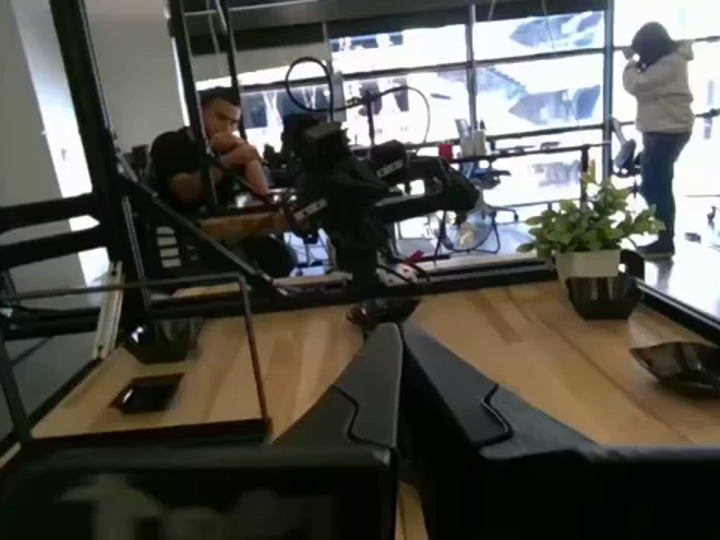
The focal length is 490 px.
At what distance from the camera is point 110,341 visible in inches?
26.99

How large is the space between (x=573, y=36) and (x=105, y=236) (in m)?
4.576

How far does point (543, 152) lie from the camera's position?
158.83 inches

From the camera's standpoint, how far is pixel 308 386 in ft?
1.730

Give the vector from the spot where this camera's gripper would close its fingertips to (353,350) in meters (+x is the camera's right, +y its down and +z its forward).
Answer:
(-0.020, 0.081, 0.495)

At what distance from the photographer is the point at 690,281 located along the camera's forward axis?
3074 mm

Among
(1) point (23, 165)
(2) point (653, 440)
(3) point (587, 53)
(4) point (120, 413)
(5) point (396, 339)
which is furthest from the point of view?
(3) point (587, 53)

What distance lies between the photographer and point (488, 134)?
4.333 metres

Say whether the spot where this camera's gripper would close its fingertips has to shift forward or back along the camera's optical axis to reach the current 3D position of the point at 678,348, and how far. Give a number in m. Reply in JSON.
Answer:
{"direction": "forward", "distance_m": 0.356}

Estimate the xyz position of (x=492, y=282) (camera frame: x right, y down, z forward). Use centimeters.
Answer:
(21.1, 2.0, 77.3)

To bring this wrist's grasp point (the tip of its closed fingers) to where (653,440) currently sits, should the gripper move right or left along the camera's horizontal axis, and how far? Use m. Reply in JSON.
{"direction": "right", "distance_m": 0.220}

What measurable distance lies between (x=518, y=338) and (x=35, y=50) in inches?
157.10

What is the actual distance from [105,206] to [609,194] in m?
0.723

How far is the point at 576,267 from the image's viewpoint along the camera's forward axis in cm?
67.9

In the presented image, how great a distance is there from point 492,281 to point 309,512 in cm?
77.0

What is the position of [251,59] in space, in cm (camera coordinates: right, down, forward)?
(-96.2, -186.5, 429.8)

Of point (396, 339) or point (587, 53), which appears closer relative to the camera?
point (396, 339)

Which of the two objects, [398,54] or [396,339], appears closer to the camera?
[396,339]

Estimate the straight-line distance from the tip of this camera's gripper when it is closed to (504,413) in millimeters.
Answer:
43

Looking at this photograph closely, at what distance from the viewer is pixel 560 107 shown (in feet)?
14.118

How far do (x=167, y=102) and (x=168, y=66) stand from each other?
0.902ft

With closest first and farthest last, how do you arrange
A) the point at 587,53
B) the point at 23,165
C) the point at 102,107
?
the point at 102,107, the point at 23,165, the point at 587,53

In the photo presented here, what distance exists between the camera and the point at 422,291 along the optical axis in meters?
0.768

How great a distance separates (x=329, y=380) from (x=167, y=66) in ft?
13.140

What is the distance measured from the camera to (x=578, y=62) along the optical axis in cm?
422.9

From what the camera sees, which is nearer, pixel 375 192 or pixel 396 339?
pixel 396 339

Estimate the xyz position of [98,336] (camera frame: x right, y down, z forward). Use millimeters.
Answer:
(-368, 94, 685)
